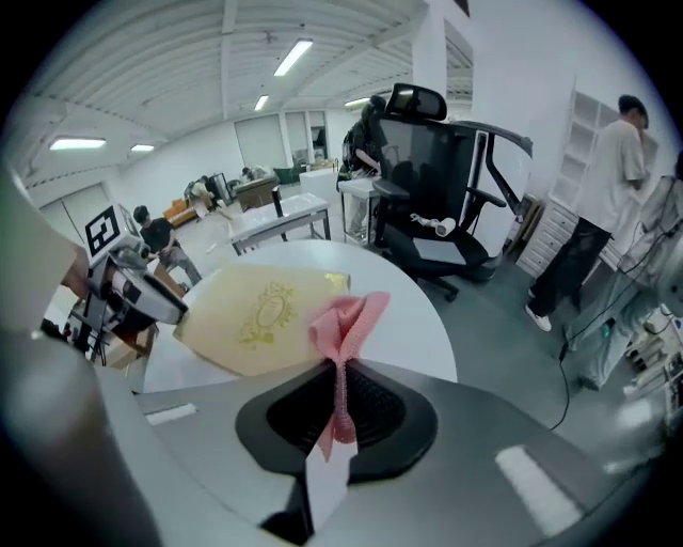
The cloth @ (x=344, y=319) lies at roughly four inches from the camera.
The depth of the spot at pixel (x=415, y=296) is nine inches.
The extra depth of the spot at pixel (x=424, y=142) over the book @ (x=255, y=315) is twenty inches.
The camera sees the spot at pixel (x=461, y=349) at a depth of thirty inches.
